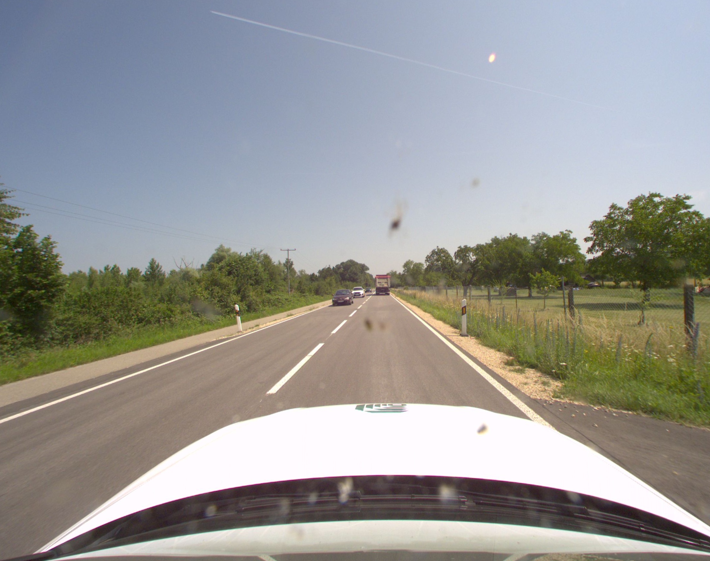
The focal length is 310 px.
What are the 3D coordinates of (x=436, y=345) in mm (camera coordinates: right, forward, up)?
(2093, 7814, -1636)

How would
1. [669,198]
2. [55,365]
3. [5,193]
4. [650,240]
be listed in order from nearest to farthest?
[55,365] < [5,193] < [669,198] < [650,240]

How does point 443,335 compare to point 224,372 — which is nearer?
point 224,372

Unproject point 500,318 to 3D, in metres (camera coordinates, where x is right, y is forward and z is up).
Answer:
(4.57, 9.46, -1.17)

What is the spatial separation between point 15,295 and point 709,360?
604 inches

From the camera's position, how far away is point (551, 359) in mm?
5132

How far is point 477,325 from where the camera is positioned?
9.16 metres

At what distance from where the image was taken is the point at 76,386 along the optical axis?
6.36m

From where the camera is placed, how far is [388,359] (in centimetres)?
658

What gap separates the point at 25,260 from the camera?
944cm

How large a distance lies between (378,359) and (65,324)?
10945 millimetres

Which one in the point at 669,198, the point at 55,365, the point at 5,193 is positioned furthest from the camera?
the point at 669,198

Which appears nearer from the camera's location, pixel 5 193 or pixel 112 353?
pixel 112 353

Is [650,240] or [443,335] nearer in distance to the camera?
[443,335]

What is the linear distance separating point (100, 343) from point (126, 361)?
3107mm

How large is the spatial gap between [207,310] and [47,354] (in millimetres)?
8824

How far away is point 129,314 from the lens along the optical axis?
44.4 feet

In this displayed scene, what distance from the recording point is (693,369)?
3873 millimetres

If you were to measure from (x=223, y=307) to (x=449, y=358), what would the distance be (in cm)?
1630

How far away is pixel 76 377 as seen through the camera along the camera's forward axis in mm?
7648

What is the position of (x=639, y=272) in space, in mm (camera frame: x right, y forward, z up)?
(22562, 23204, 658)

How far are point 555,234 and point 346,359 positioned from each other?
4247cm

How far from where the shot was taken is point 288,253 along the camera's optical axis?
81160mm
